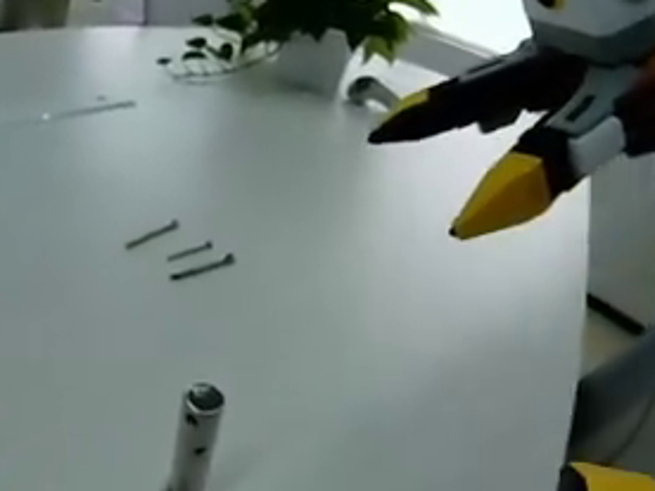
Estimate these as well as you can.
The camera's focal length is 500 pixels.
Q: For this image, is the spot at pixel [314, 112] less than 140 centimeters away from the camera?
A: Yes
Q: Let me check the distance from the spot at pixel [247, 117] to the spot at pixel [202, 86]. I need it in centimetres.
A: Approx. 14.8 centimeters
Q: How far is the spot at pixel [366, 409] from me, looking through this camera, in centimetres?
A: Approx. 25.5 centimeters
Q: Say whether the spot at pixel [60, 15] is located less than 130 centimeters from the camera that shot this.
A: No
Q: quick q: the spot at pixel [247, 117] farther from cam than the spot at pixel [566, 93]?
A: Yes
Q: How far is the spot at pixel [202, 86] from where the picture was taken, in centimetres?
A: Approx. 74.7 centimeters
